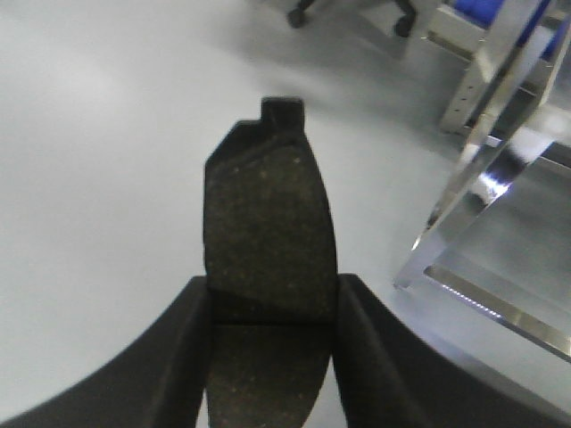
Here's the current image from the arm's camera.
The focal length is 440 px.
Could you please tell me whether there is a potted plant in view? No, there isn't one
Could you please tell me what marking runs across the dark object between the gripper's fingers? A thin dark horizontal line
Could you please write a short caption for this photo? Dark object held in a gripper
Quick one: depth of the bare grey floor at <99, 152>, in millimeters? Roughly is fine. 1276 mm
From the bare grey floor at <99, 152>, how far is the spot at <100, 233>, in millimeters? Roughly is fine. 254 mm
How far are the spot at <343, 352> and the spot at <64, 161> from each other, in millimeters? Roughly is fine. 1316 mm
